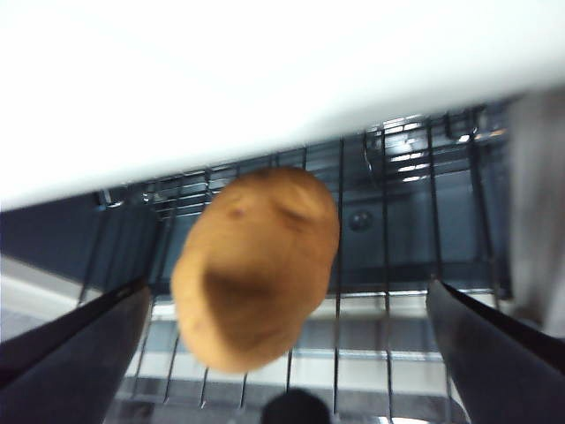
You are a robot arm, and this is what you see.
Width-wise, the potato at pixel <253, 265> comes in at 6.1 centimeters.
